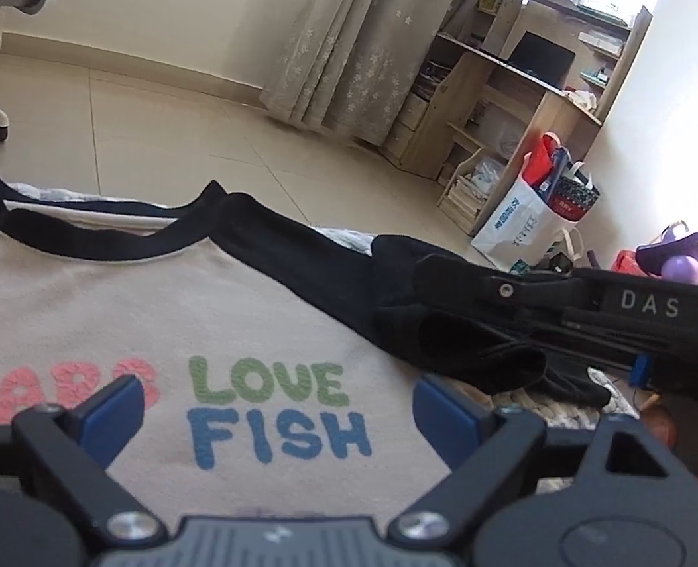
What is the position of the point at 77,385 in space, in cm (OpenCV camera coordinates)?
(-10.1, 4.0, 16.5)

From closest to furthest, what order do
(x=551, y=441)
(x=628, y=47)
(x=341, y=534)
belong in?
1. (x=341, y=534)
2. (x=551, y=441)
3. (x=628, y=47)

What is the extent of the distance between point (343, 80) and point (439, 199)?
70.3 centimetres

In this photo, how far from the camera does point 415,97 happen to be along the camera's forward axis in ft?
7.624

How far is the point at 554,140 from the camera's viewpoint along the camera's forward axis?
69.62 inches

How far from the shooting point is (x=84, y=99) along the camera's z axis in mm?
1452

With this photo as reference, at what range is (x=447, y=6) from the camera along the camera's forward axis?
2117 mm

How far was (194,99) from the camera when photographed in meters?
1.914

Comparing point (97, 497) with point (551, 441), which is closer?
point (97, 497)

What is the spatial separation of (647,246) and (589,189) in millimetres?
359

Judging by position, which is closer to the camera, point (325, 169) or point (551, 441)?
point (551, 441)

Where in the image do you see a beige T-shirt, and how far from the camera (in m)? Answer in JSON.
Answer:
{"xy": [83, 301], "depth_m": 0.200}

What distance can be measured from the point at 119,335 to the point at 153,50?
2082 mm

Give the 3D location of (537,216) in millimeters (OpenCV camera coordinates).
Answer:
(703, -240, 1736)

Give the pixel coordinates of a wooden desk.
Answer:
[514, 82]

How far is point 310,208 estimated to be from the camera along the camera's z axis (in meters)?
1.523

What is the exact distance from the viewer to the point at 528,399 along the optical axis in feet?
1.055

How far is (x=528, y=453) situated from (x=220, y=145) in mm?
1682

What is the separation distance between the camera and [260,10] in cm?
196.1
